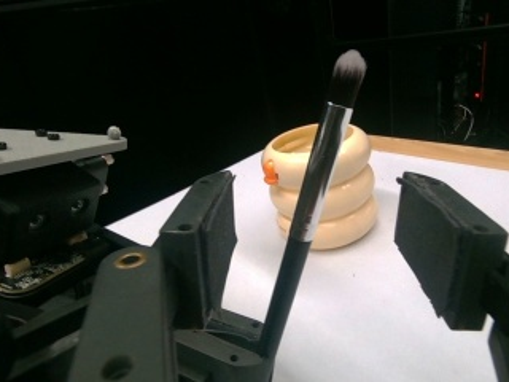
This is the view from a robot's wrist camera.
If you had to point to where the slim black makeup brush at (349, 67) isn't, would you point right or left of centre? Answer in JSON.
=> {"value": "left"}
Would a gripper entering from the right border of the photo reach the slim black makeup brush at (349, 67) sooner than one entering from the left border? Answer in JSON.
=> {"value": "yes"}
